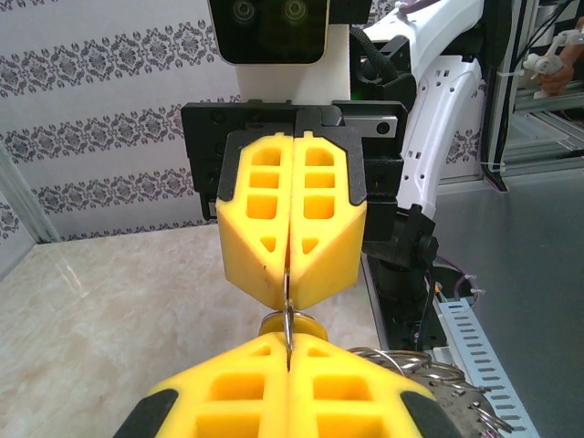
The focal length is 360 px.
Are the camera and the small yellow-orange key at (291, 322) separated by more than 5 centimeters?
Yep.

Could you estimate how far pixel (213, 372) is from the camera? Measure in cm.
About 7.2 centimeters from the camera.

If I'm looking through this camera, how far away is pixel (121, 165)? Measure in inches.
Somewhere near 30.6 inches.

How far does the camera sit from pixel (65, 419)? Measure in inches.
Estimated at 17.2 inches.

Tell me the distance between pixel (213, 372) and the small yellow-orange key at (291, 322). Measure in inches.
Just about 1.1 inches.

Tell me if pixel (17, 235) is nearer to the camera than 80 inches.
Yep.

